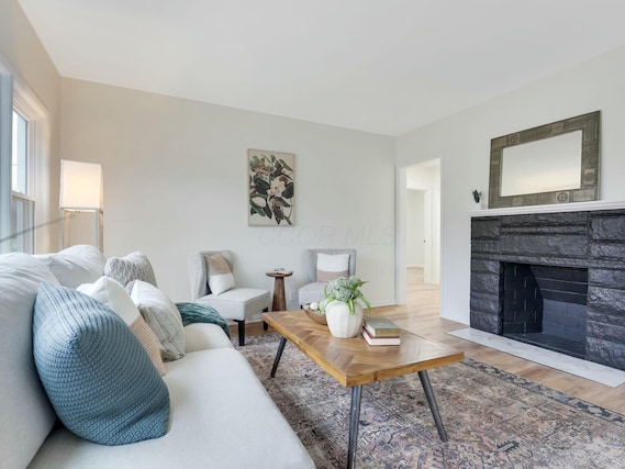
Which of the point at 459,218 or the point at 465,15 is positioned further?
the point at 459,218

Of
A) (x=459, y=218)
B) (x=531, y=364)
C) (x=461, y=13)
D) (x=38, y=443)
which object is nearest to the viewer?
(x=38, y=443)

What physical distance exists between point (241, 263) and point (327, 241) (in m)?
1.19

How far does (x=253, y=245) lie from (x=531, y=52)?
3271mm

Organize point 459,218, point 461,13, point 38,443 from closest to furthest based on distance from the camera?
1. point 38,443
2. point 461,13
3. point 459,218

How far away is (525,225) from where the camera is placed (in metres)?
3.08

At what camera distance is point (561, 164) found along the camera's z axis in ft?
9.44

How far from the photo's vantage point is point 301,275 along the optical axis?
419 centimetres

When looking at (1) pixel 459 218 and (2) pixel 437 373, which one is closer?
(2) pixel 437 373

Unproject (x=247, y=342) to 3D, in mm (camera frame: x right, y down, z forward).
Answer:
(-617, 1037, 3208)

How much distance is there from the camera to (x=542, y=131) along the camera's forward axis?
3022mm

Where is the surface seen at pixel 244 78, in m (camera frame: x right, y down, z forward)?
(-0.64, -1.48, 3.17)

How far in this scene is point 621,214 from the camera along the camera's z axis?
2.42 m

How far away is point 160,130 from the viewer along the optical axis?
3.56 m

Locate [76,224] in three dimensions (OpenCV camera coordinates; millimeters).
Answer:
(-2229, -93, 3235)

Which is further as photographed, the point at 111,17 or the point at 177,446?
the point at 111,17

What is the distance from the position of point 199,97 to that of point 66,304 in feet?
10.5

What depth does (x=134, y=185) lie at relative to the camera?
346 cm

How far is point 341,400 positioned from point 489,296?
2227 mm

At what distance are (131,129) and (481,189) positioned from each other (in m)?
3.79

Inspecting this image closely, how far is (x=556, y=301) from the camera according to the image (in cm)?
318

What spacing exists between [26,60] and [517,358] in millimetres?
4322

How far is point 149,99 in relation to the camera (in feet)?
11.5
